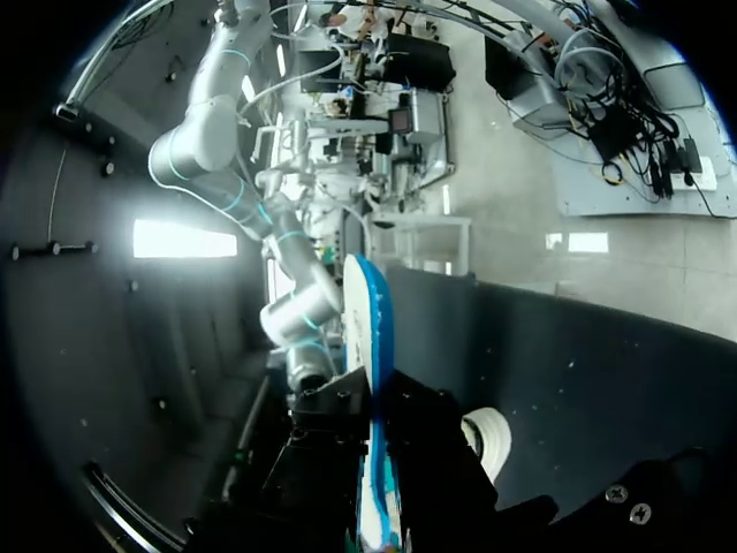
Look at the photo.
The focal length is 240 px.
Q: the camera and the shoe located at (489, 438) more than 0.4 metres apart?
A: No
Q: Next, the distance between the spot at (479, 232) and the shoe located at (489, 438). Tell me briefly.
A: Roughly 1.378 metres.
Q: Depth estimate for the spot at (417, 198), please. Tell me briefly.
A: That's 2.354 metres.
Q: In this picture, how far from the camera is the spot at (219, 396)? Tell me briefly.
A: 3.229 metres, roughly.
Q: Say the depth of the spot at (461, 340). Tell me briefly.
A: 0.341 metres or so.
Q: Need to know the nearer one: the spot at (188, 348) or the spot at (299, 293). Tell me briefly.
A: The nearer one is the spot at (299, 293).
Q: Please give distance of the spot at (219, 396) from the spot at (417, 198). Tell me briefly.
A: It comes to 4.280 metres.
Q: Which would the camera see as farther away: the spot at (479, 232) or the spot at (250, 224)? Tell me briefly.
A: The spot at (479, 232), I'd say.
